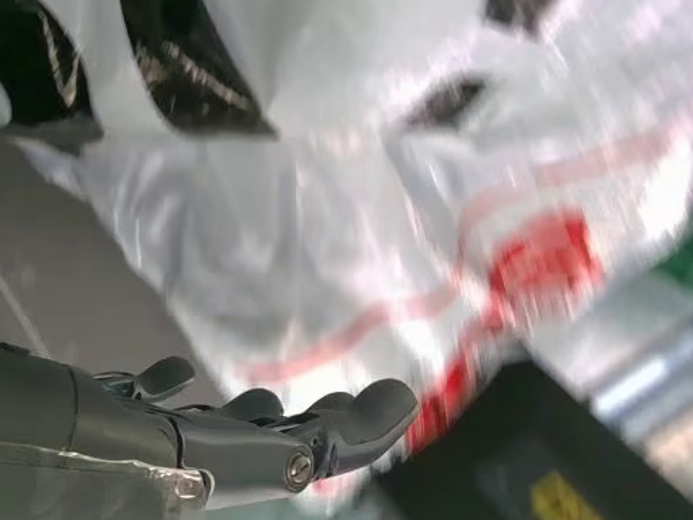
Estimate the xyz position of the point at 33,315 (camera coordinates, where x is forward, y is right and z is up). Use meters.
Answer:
(0.182, -0.105, -0.019)

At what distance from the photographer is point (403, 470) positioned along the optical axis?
294 mm

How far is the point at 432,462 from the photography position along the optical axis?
0.973 feet

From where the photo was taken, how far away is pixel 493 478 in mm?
291

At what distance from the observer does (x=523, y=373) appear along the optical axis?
1.079 ft

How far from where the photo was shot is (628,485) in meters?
0.287

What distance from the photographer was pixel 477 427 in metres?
0.309

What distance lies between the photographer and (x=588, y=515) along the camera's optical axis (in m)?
0.278

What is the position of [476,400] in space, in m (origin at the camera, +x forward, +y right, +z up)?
(0.319, 0.066, -0.074)

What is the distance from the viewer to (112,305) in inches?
7.80

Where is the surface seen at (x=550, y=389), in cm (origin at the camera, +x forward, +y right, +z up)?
(32.2, 10.5, -6.8)

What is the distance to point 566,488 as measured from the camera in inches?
11.31

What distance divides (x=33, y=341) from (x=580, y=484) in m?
0.250
